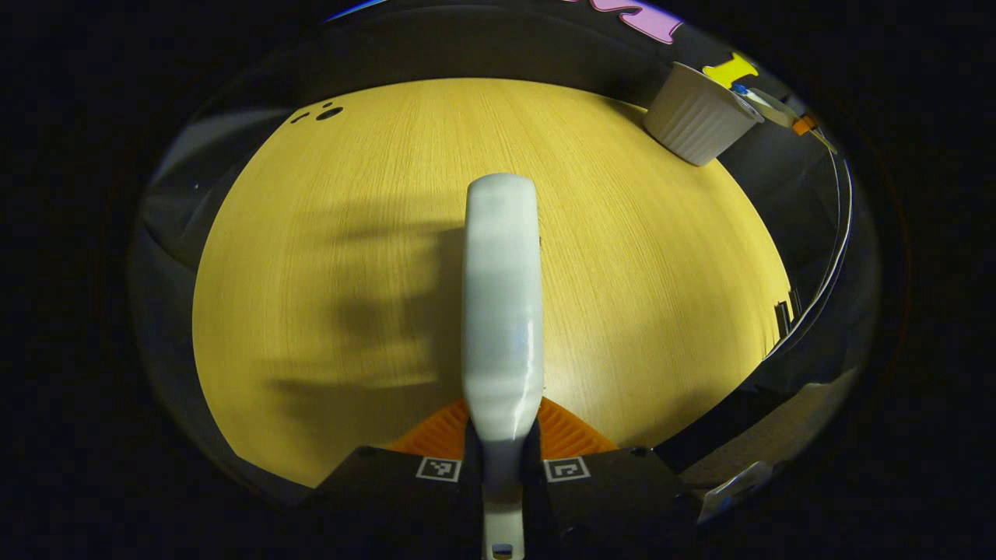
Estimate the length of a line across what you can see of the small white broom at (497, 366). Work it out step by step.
True size ≈ 3.3 cm
Endpoints: (462, 366), (543, 366)
Apparent size = 543 − 462 = 81 px
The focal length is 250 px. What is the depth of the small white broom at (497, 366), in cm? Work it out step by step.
Distance = focal length × true size / apparent size = 250 × 3.3 / 81 = 10.2 cm
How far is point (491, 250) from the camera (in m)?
0.11
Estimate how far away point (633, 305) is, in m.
0.21
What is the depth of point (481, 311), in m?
0.10
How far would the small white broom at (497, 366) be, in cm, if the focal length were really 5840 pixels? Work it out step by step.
Distance = focal length × true size / apparent size = 5840 × 3.3 / 81 = 237.9 cm
